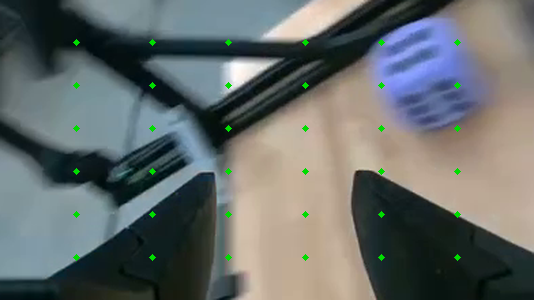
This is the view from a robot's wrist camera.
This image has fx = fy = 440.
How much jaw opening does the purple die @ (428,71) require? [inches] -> ~3.3 inches.
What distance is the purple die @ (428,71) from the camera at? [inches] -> ~15.4 inches.
